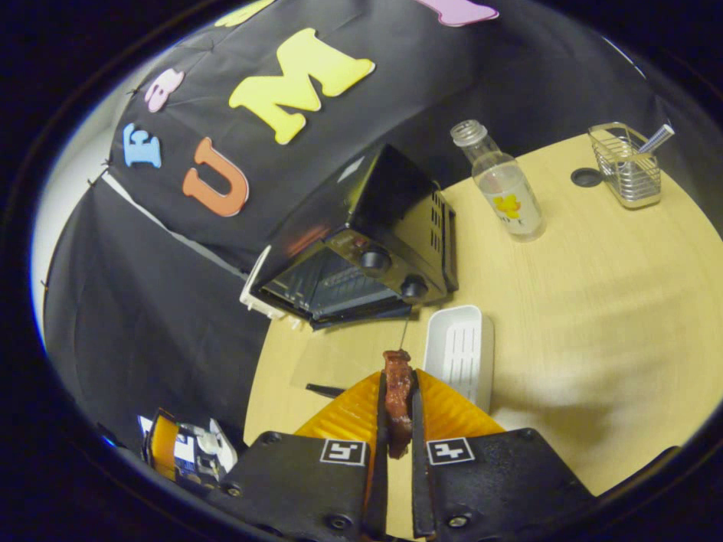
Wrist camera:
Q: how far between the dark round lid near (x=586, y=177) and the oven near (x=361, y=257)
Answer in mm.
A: Roughly 377 mm
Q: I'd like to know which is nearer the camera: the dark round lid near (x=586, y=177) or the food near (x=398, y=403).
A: The food
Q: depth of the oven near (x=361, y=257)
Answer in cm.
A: Roughly 26.0 cm
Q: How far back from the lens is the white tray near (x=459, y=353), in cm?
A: Roughly 25.3 cm
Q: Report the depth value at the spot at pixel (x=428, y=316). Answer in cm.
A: Roughly 33.9 cm
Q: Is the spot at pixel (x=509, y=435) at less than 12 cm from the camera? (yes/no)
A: Yes
